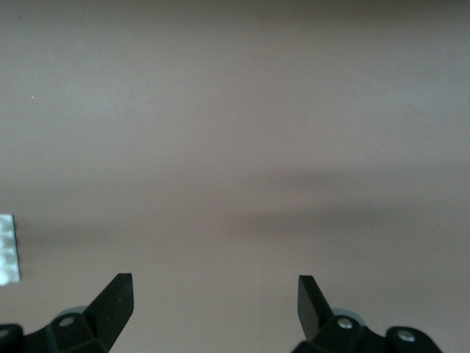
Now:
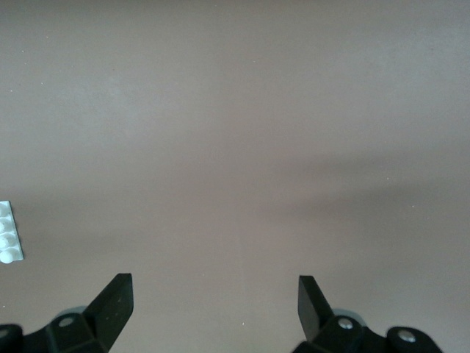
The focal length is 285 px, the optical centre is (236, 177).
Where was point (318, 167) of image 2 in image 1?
[350, 205]
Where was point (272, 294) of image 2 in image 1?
[288, 333]
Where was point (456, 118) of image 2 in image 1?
out of view
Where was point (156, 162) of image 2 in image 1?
[181, 187]
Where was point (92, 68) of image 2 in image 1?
[124, 81]
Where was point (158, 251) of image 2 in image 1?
[173, 281]
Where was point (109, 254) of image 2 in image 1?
hidden
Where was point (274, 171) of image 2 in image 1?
[305, 206]
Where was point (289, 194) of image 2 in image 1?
[318, 231]
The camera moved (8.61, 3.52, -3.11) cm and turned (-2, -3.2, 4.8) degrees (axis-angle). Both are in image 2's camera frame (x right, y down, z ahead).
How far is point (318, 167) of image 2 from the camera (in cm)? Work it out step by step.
Same point in image 1: (350, 205)
Lens distortion: small
Corrected for the turn = (350, 205) rotated by (2, 3.2, -4.8) degrees = (370, 185)
Disparity in x = 370 - 318 = 52 px
Pixels from centre = 370 - 236 = 134 px
Depth = (focal length * move right - pixels from centre * move ahead) / disparity = (285 * 8.61 - 134 * (-3.11)) / 52 = (2453.85 - (-416.74)) / 52 = 2870.59 / 52 = 55.2 cm
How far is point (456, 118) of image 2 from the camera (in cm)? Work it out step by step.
Same point in image 1: out of view, so can't triangulate
Estimated depth ~ 52.2 cm
